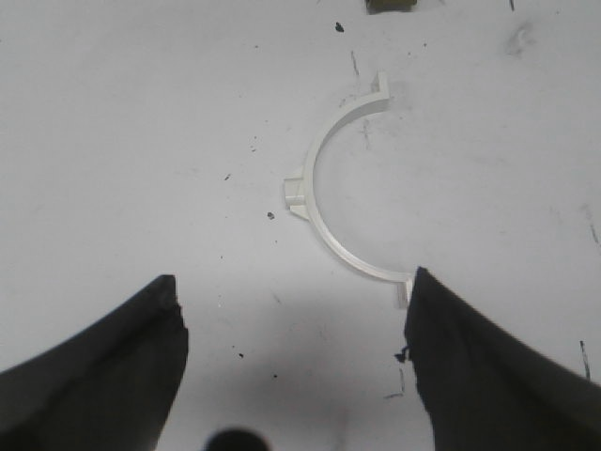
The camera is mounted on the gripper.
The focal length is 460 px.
Question: Guess how far point (322, 431) is from the lens. Round it.
Answer: 0.27 m.

Question: which one closer to camera, point (464, 310) or point (31, 262)?
Answer: Point (464, 310).

Question: At what distance from the camera does point (493, 262) appear? Round it.
Answer: 0.29 m.

Question: How much distance separates the camera from point (307, 365)? Round it.
Answer: 0.28 m.

Question: Tell me how far into the scene point (242, 328) sits, measured from the camera. Round it.
Answer: 0.28 m.

Question: Point (300, 342) is less than 0.1 m from camera, true?
Answer: No.

